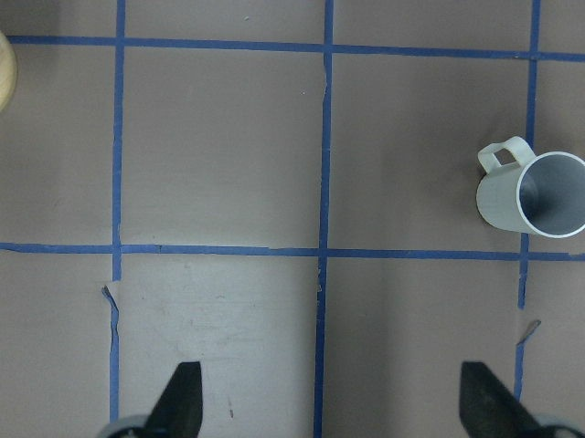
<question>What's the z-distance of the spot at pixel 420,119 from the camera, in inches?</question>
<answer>19.6</answer>
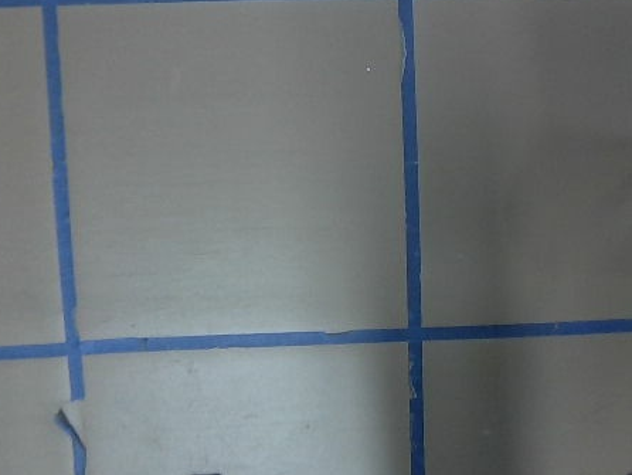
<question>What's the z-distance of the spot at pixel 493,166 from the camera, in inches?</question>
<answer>17.9</answer>
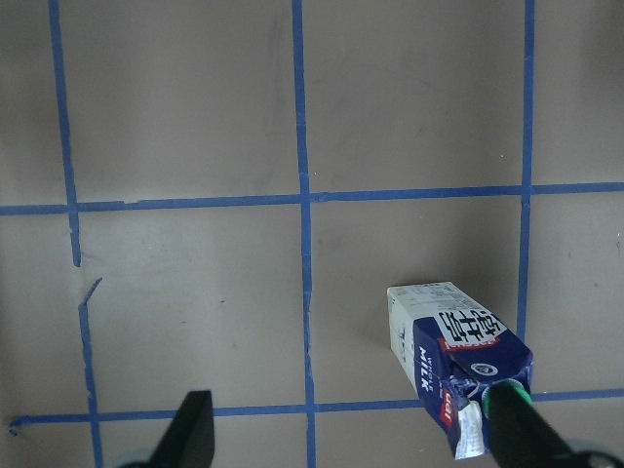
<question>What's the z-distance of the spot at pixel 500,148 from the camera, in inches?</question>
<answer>18.8</answer>
